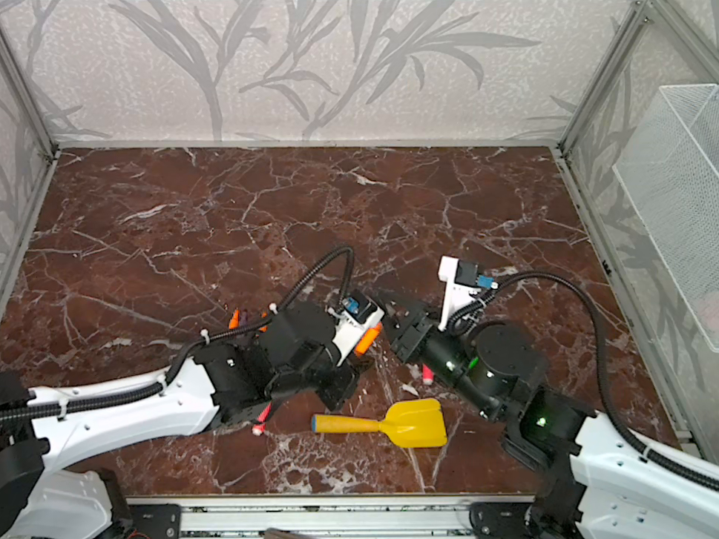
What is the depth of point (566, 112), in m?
1.223
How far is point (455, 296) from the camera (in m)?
0.675
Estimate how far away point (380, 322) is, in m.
0.710
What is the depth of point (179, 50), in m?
1.093
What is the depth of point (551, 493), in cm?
67.1
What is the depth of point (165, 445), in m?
0.830
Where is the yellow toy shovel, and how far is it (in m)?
(409, 423), 0.840 m
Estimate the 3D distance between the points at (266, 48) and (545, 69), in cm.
58.3
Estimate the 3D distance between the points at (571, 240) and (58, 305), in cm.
98.4
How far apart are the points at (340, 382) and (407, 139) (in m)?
0.738
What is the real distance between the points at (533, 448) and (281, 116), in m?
0.829
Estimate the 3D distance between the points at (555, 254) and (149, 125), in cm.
89.5
